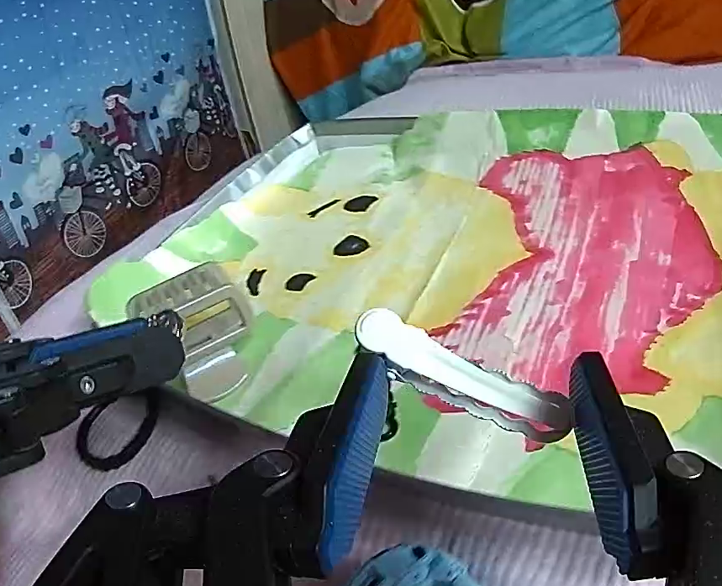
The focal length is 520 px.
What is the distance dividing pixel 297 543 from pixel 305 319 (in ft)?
0.665

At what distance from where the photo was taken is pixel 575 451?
173 millimetres

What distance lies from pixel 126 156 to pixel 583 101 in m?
0.910

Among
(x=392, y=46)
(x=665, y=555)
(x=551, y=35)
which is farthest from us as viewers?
(x=392, y=46)

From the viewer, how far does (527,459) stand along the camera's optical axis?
0.178 m

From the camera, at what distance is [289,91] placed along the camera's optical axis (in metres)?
1.431

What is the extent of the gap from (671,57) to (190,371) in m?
1.049

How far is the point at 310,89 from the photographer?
1339 mm

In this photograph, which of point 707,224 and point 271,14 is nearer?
point 707,224

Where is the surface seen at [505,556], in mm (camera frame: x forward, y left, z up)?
(150, -43, -88)

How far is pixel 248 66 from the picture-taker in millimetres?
1298

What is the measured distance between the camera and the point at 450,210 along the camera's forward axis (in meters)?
0.312

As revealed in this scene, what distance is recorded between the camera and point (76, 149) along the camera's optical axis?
0.853 metres

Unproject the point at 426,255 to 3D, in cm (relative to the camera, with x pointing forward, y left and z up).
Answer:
(28.7, -3.7, 2.1)

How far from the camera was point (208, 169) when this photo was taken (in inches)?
47.11

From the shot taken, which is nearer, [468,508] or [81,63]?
[468,508]

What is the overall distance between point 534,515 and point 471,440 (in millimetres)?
51

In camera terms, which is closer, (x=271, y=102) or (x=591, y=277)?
(x=591, y=277)

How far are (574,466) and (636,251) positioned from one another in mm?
128

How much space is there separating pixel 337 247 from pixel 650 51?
0.933 meters

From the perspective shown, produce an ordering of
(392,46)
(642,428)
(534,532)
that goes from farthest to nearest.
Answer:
(392,46)
(534,532)
(642,428)

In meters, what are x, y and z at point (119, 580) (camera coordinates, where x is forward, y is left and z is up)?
(0.060, 0.037, -0.041)

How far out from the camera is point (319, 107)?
135.1 centimetres
